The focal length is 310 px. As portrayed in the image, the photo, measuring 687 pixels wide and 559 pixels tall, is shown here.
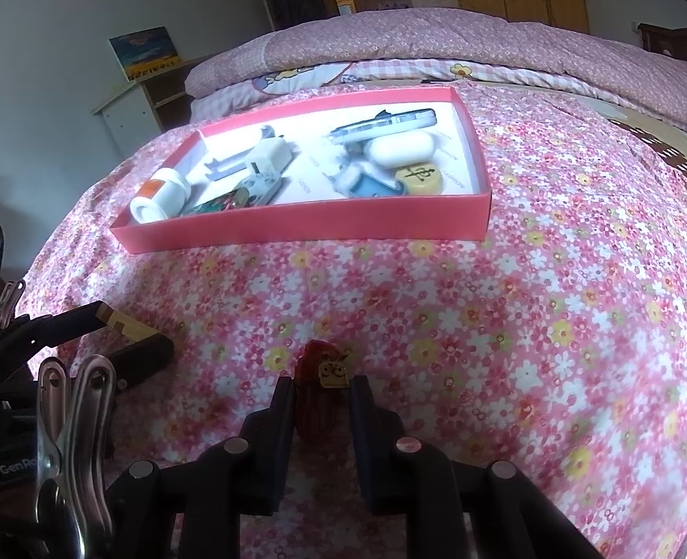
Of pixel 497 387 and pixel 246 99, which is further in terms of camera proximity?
pixel 246 99

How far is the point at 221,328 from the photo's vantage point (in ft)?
0.52

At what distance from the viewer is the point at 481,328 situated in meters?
0.13

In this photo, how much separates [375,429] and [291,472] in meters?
0.05

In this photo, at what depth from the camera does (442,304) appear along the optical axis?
142 mm

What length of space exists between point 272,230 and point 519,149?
20.8 centimetres

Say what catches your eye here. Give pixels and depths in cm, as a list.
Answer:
- small red-brown figurine (322, 389): 11.4 cm
- bedspread (529, 320): 12.7 cm

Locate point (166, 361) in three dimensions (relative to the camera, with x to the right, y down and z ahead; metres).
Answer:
(-0.089, 0.040, 0.136)

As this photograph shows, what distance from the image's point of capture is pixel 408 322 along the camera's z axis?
140 millimetres

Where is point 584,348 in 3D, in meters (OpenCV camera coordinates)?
(0.110, 0.028, 0.110)

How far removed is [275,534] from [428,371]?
9.2 cm

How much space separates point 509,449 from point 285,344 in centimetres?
11.0

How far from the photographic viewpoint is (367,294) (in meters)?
0.15

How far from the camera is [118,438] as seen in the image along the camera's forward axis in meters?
0.12

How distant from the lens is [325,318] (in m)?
0.15

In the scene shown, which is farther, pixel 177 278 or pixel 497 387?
pixel 177 278

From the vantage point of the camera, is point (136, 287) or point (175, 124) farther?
point (175, 124)

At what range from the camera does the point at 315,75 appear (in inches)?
26.39
